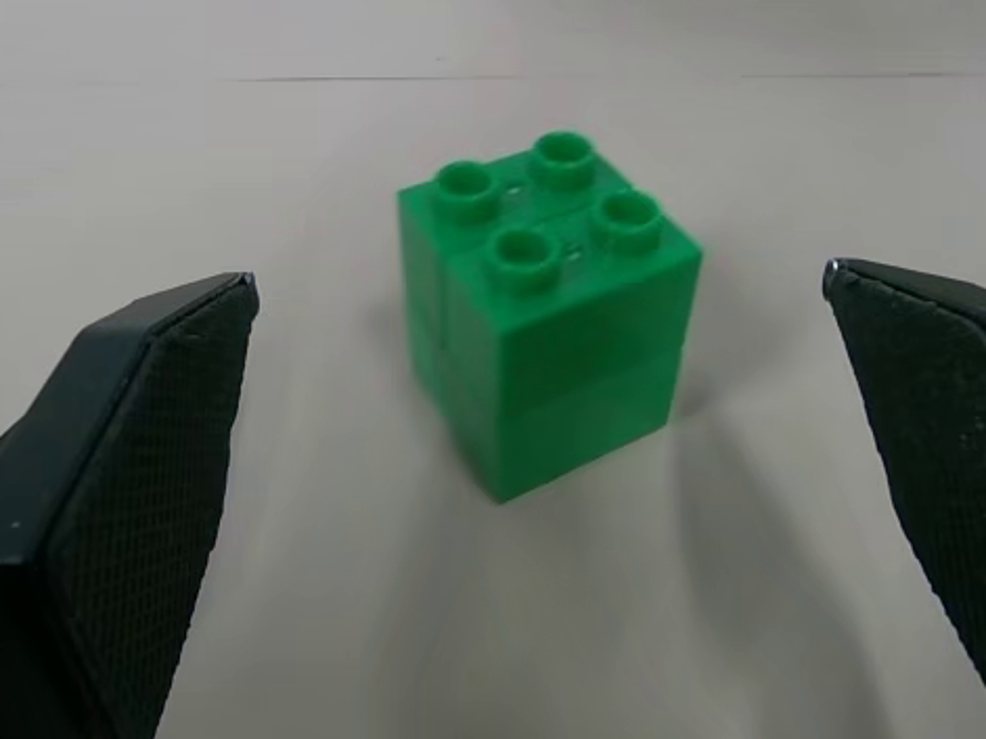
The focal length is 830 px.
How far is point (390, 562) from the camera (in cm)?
12.0
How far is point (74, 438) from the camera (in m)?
0.063
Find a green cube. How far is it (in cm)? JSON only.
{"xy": [545, 300], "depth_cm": 10.8}
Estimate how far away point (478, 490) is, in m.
0.130
